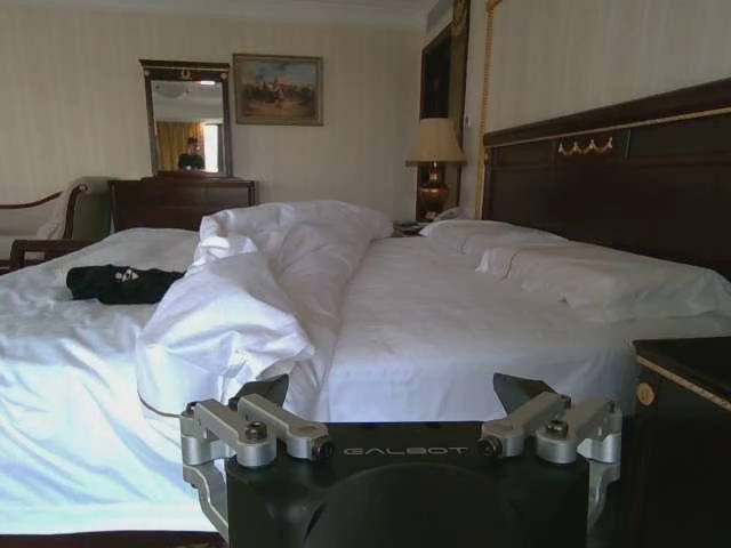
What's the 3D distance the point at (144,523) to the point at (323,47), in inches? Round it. They're about 164 inches apart.
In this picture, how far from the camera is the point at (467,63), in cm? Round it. Looks like 316 centimeters.
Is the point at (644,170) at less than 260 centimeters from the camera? Yes.
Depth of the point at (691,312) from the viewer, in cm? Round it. 112 centimeters or so.
